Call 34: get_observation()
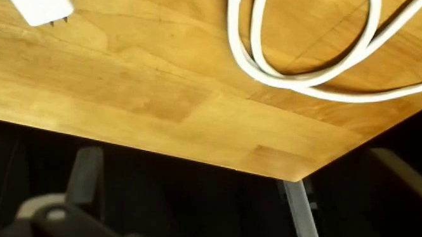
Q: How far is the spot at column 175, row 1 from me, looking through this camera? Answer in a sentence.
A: The range from the camera to the spot at column 175, row 1 is 413 millimetres.
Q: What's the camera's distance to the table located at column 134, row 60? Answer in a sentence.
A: The z-distance from the camera to the table located at column 134, row 60 is 467 millimetres.
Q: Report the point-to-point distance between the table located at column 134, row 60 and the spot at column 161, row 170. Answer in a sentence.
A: The straight-line distance between the table located at column 134, row 60 and the spot at column 161, row 170 is 290 millimetres.
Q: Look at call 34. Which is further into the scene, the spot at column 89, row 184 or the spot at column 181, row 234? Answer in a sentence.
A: Out of the spot at column 89, row 184 and the spot at column 181, row 234, the one further from the camera is the spot at column 181, row 234.
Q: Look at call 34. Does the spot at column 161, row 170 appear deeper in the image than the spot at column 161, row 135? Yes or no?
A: Yes.
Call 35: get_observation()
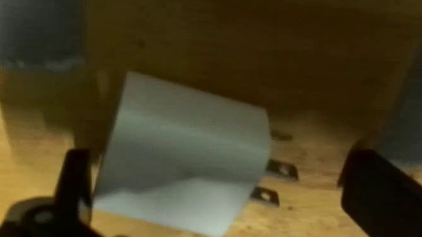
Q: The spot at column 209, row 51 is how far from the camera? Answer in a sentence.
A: Relative to the camera, the spot at column 209, row 51 sits at a depth of 136 millimetres.
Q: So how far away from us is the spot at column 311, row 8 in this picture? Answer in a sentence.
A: The camera depth at the spot at column 311, row 8 is 128 millimetres.
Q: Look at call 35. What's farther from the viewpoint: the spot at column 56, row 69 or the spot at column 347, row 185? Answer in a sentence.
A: Ranking the spot at column 56, row 69 and the spot at column 347, row 185 by depth, the farther comes out as the spot at column 347, row 185.
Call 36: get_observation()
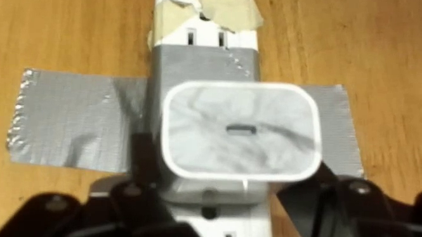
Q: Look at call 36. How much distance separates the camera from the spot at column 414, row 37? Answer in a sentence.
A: In camera coordinates, the spot at column 414, row 37 has a depth of 252 millimetres.
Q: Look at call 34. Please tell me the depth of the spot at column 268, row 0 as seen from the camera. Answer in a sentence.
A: From where the picture was taken, the spot at column 268, row 0 is about 432 millimetres away.
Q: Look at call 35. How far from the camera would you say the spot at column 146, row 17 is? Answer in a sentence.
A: From where the picture was taken, the spot at column 146, row 17 is about 128 millimetres away.
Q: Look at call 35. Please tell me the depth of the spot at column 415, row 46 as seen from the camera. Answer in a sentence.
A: The distance between the lens and the spot at column 415, row 46 is 136 millimetres.
